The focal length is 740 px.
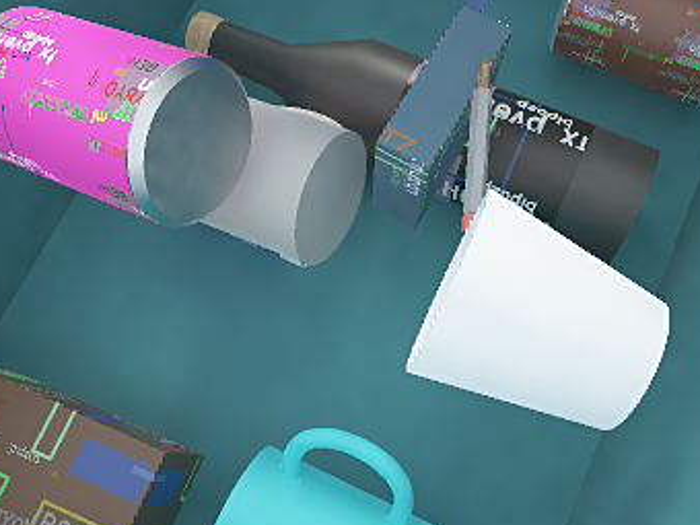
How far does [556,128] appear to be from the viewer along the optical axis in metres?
0.417

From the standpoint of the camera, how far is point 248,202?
0.361 m

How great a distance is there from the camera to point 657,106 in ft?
1.622

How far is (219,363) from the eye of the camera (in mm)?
472

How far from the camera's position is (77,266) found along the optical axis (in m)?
0.499

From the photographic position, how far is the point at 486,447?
1.448 ft

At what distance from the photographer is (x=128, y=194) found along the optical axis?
301mm

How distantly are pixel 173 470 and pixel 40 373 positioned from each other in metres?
0.130

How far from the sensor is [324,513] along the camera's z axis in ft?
1.219

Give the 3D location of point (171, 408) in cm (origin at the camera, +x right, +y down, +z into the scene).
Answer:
(-11.0, 9.1, 46.6)

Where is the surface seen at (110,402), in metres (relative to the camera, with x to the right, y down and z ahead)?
(-0.149, 0.088, 0.471)

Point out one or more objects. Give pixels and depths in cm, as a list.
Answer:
- can [651, 21]: 43.8 cm
- box [48, 468]: 39.1 cm
- pencil [478, 145]: 32.6 cm
